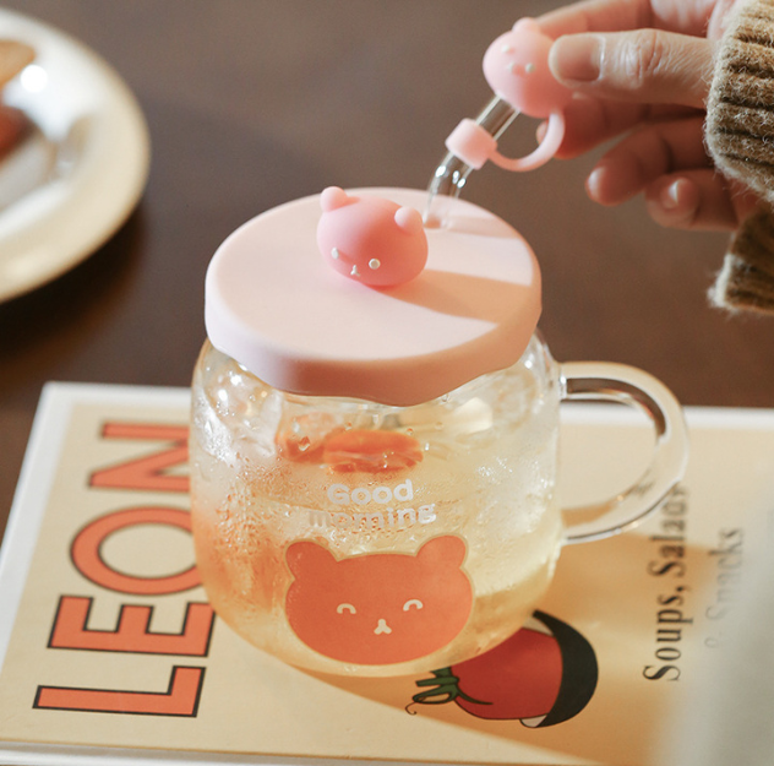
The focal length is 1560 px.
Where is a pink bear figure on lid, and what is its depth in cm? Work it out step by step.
Location: (371, 238)
Endpoints: (322, 215), (424, 265)
Size in pixels = sqrt((424 - 322)^2 + (265 - 215)^2) = 114 px
True size ≈ 2.7 cm
Depth = focal length * true size / size in pixels = 1560 * 2.7 / 114 = 36.9 cm
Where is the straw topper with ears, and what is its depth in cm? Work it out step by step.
Location: (522, 93)
Endpoints: (496, 163), (539, 27)
Size in pixels = sqrt((539 - 496)^2 + (163 - 27)^2) = 143 px
True size ≈ 3.7 cm
Depth = focal length * true size / size in pixels = 1560 * 3.7 / 143 = 40.4 cm
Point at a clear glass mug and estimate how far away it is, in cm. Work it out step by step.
Location: (397, 508)
Endpoints: (199, 544), (683, 456)
Size in pixels = sqrt((683 - 199)^2 + (544 - 456)^2) = 492 px
True size ≈ 12.9 cm
Depth = focal length * true size / size in pixels = 1560 * 12.9 / 492 = 40.9 cm
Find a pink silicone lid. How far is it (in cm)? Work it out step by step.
Location: (371, 321)
Endpoints: (205, 309), (538, 304)
Size in pixels = sqrt((538 - 205)^2 + (309 - 304)^2) = 333 px
True size ≈ 8.0 cm
Depth = focal length * true size / size in pixels = 1560 * 8.0 / 333 = 37.5 cm
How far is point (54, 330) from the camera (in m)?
0.541
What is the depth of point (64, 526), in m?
0.469
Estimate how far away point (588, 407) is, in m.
0.519
